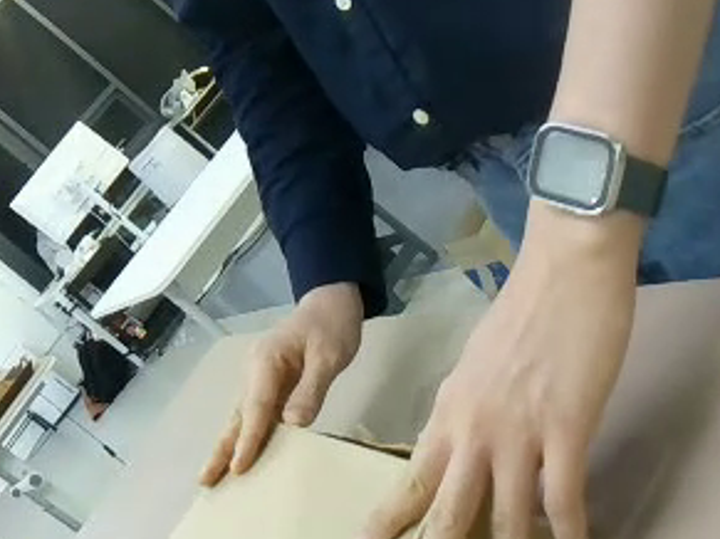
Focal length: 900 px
<question>Please determine whether point column 407, row 367 is closer to the camera than point column 580, row 211. (yes/no)</question>
<answer>No.</answer>
<question>Judging by depth only, is point column 53, row 1 nearer to the viewer than point column 374, row 478? (yes/no)</question>
<answer>No.</answer>
<question>Which is at a greater distance from the camera, point column 186, row 421 or point column 394, row 332?</question>
<answer>Point column 186, row 421.</answer>
<question>Find the depth of point column 674, row 50. (Unit: m)</question>
<answer>Roughly 0.391 metres.</answer>
<question>How far is point column 53, row 1 located from point column 407, row 367? (Unit: m)</question>
<answer>Roughly 6.756 metres.</answer>
<question>I'd like to know the distance between point column 374, row 478 and point column 394, row 332. (Unit: m)</question>
<answer>Roughly 0.329 metres.</answer>
